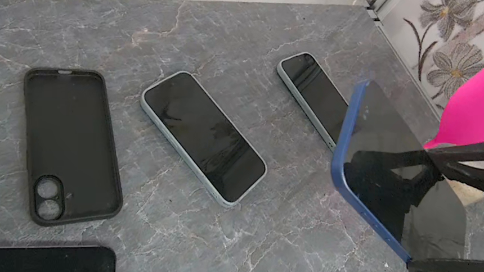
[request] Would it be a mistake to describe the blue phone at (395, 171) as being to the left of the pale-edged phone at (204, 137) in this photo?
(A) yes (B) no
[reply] A
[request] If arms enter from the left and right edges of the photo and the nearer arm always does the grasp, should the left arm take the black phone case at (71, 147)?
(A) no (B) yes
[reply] B
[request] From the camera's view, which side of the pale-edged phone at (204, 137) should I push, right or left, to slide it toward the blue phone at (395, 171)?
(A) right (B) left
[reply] B
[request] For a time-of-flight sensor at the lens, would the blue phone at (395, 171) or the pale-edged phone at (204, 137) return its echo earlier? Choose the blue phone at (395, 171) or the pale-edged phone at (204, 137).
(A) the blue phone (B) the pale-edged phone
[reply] A
